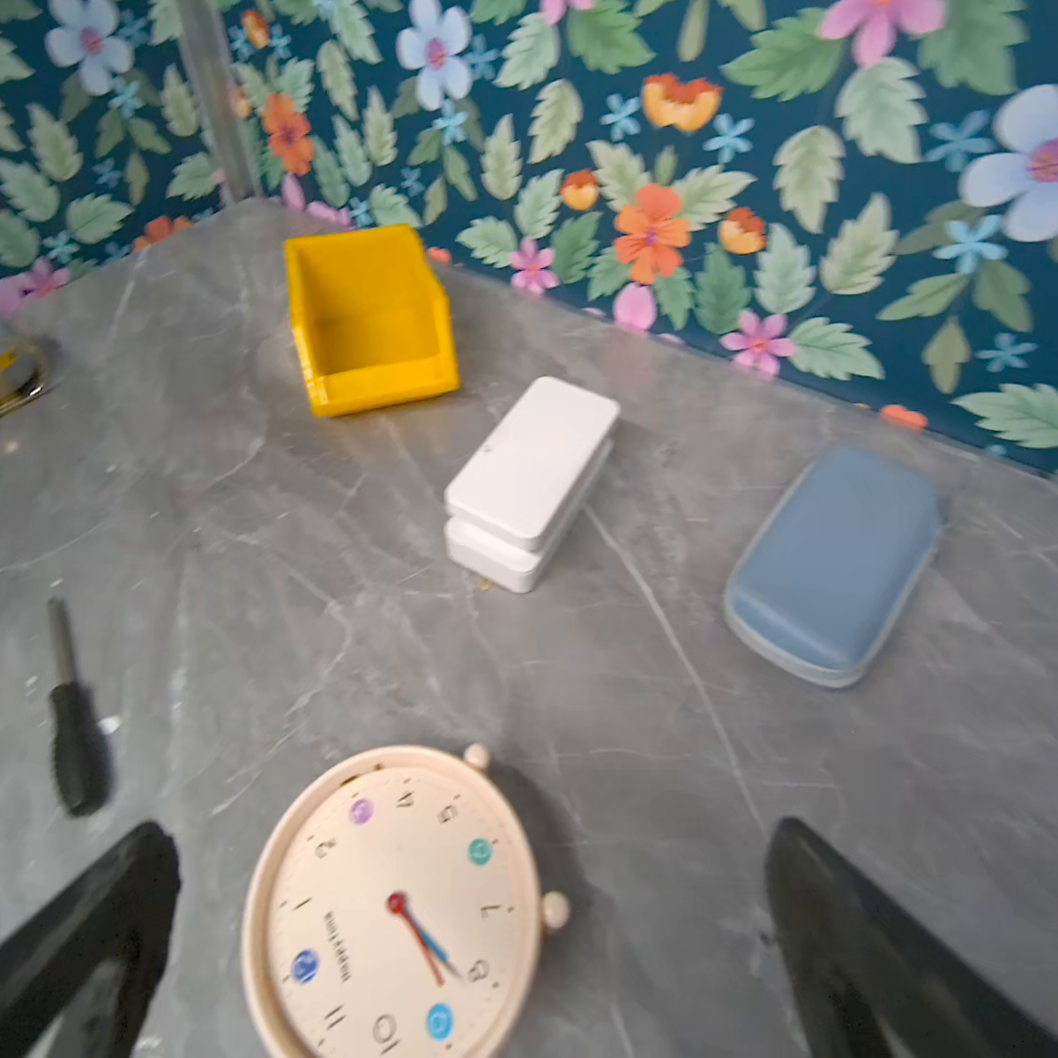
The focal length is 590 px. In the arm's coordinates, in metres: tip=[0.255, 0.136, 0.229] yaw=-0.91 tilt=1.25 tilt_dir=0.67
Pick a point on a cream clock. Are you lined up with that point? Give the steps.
Cream clock: at (398, 912)
Spot straight below the gripper: (463, 1020)
Error right in the image: about -0.026 m
Error up in the image: about 0.034 m
Image right, in the arm's axes = (cos(yaw), sin(yaw)) = (cos(-0.91), sin(-0.91)) = (0.614, -0.790)
Image up, in the arm's axes = (-sin(yaw), cos(yaw)) = (0.790, 0.614)
Move = error right * image right + error up * image up = -0.026 * (0.614, -0.790) + 0.034 * (0.790, 0.614) = (0.011, 0.041) m
Target = tip + move = (0.255, 0.136) + (0.011, 0.041) = (0.266, 0.177) m
Length of the move = sqrt(0.011^2 + 0.041^2) = 0.042 m
Lined up (within 0.02 m)? 0.042 >= 0.02, so no
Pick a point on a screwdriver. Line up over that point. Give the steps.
Screwdriver: at (80, 743)
Spot straight below the gripper: (463, 1020)
Error right in the image: about -0.206 m
Error up in the image: about 0.115 m
Image right, in the arm's axes = (cos(yaw), sin(yaw)) = (cos(-0.91), sin(-0.91)) = (0.614, -0.790)
Image up, in the arm's axes = (-sin(yaw), cos(yaw)) = (0.790, 0.614)
Move = error right * image right + error up * image up = -0.206 * (0.614, -0.790) + 0.115 * (0.790, 0.614) = (-0.036, 0.233) m
Target = tip + move = (0.255, 0.136) + (-0.036, 0.233) = (0.219, 0.369) m
Length of the move = sqrt((-0.036)^2 + 0.233^2) = 0.236 m
Lined up already (within 0.02 m)? 0.236 >= 0.02, so no
